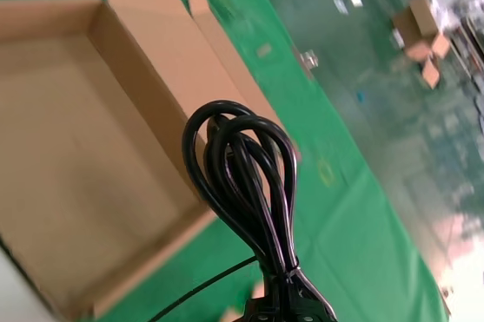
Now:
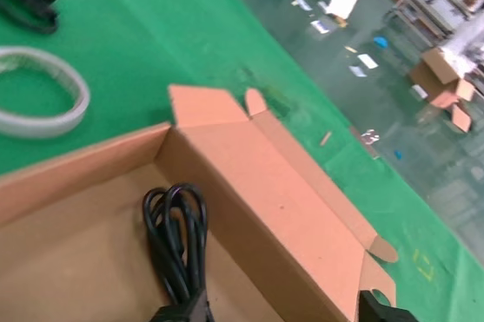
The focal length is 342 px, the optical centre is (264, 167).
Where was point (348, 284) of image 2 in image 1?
hidden
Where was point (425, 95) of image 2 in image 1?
[402, 43]
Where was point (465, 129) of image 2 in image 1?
[432, 85]
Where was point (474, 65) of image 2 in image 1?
[459, 22]
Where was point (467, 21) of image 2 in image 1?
out of view
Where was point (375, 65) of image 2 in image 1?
[360, 2]
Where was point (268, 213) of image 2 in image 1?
[181, 91]
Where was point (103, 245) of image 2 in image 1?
[32, 89]
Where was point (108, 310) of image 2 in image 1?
[32, 136]
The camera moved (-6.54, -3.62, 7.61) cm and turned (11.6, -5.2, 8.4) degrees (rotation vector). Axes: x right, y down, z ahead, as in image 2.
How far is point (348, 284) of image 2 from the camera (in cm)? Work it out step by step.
In image 1: hidden, so can't triangulate
Estimated depth: about 33.0 cm
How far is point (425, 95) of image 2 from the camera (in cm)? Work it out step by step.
In image 1: (402, 43)
Lens distortion: small
Without the rotation = (402, 43) rotated by (-11.6, 5.2, -8.4) degrees = (416, 93)
Parallax in x = 416 - 425 = -9 px, too small to triangulate
Estimated depth: about 390.1 cm
